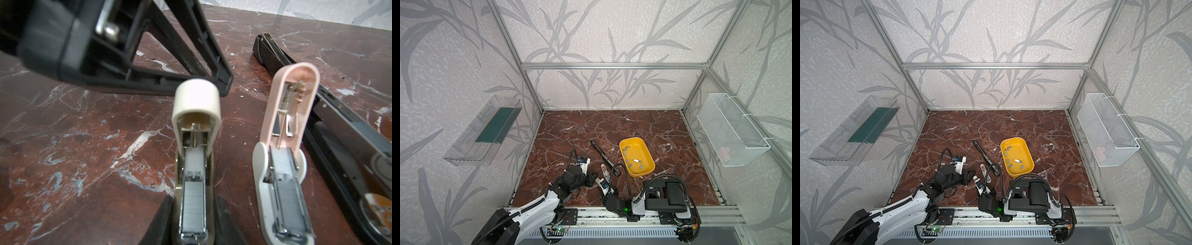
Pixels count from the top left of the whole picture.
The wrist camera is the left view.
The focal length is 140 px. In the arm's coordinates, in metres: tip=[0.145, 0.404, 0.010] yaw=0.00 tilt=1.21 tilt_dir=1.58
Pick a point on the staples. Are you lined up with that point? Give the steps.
Staples: pixel (194, 203)
Going straight down, the gripper lands at: (190, 205)
Gap right in the image ≈ 0.003 m
Gap up in the image ≈ -0.007 m
Image right, in the arm's axes = (cos(yaw), sin(yaw)) = (cos(0.00), sin(0.00)) = (1.000, 0.000)
Image up, in the arm's axes = (-sin(yaw), cos(yaw)) = (0.000, 1.000)
Move = gap right · image right + gap up · image up = 0.003 · (1.000, 0.000) + (-0.007) · (0.000, 1.000) = (0.003, -0.007) m
Target = tip + move = (0.145, 0.404) + (0.003, -0.007) = (0.148, 0.397) m
Distance to move = √(0.003² + (-0.007)²) = 0.008 m
Lined up (within 0.02 m)? 0.008 < 0.02, so yes
